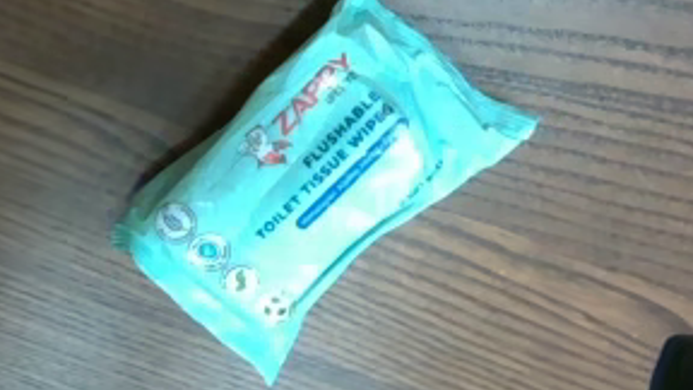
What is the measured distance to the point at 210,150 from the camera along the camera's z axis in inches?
10.09

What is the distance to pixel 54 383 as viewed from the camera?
0.310 m

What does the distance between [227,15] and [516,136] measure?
0.104 meters

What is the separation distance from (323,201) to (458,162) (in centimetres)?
4.5

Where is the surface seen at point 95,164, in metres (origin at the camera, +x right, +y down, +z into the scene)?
(-0.093, -0.011, 0.278)

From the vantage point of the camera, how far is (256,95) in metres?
0.255

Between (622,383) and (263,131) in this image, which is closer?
(263,131)

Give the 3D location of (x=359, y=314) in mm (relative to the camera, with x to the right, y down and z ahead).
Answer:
(3, 45, 308)

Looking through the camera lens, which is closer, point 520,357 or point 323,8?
point 323,8

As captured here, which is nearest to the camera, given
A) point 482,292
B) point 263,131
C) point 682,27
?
point 263,131

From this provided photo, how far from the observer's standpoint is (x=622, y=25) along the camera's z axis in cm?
27.7

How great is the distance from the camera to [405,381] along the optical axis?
1.051 feet

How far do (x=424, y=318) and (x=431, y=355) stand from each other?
0.016 meters

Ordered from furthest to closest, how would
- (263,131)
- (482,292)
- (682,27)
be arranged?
(482,292) → (682,27) → (263,131)

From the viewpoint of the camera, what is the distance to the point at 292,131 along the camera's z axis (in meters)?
0.254

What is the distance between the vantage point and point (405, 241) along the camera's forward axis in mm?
299

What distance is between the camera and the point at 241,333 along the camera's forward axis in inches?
11.06

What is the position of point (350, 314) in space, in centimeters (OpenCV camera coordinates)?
(0.0, 4.5, 30.8)

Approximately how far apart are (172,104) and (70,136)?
3.9 cm

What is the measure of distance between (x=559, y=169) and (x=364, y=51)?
0.089 m

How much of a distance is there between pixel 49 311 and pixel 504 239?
0.574 feet

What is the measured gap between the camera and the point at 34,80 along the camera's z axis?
26.5cm

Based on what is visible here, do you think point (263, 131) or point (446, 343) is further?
point (446, 343)
